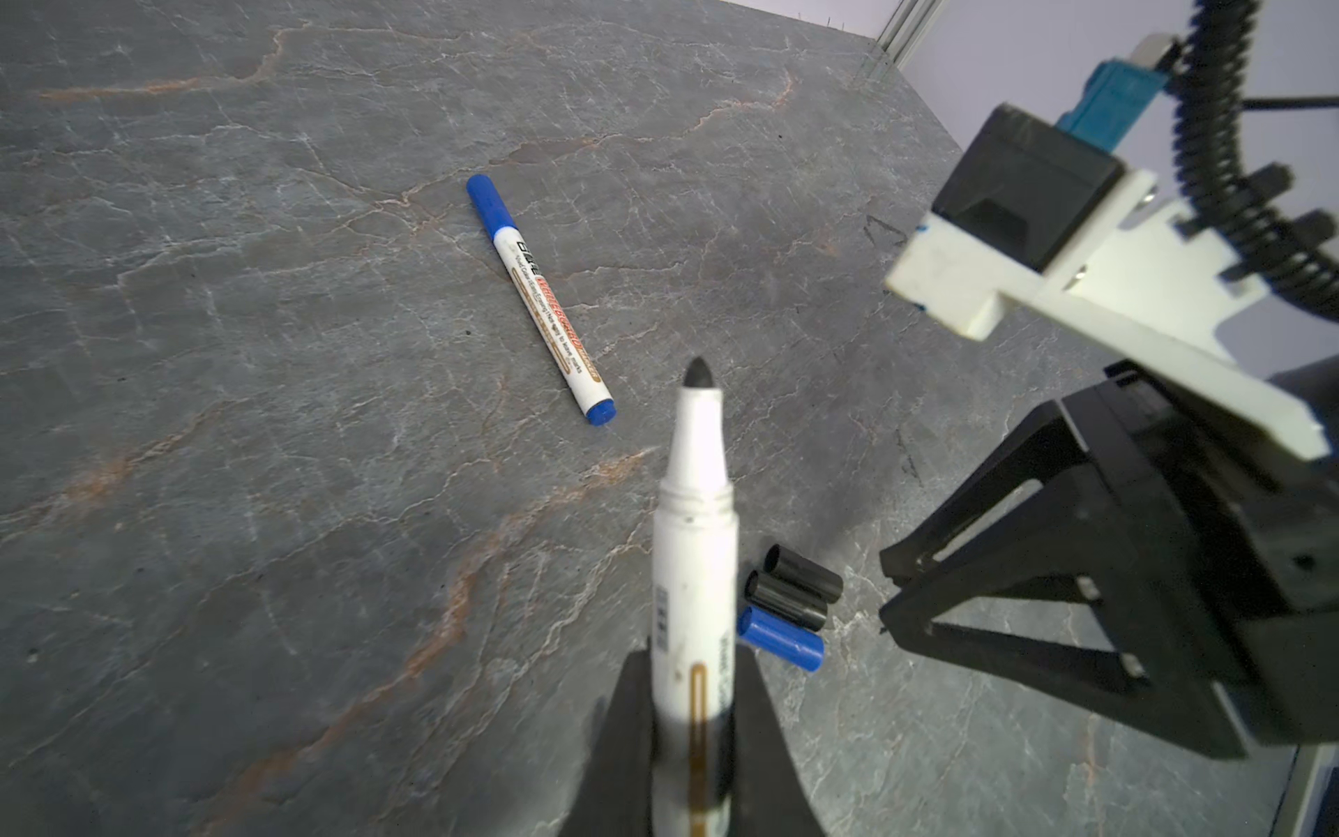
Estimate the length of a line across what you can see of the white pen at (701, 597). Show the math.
Physical span ≈ 1.3 cm
Endpoints: (652, 596), (737, 598)
Span in the image = √((737 - 652)² + (598 - 596)²) = 85 px
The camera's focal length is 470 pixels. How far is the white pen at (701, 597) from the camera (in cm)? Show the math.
Distance from the camera = focal length · physical span / span in the image = 470 · 1.3 / 85 = 7.2 cm
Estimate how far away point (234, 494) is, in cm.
15.7
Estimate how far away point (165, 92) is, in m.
0.21
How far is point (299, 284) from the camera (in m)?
0.20
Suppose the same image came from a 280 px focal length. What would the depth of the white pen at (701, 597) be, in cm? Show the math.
Distance from the camera = focal length · physical span / span in the image = 280 · 1.3 / 85 = 4.3 cm
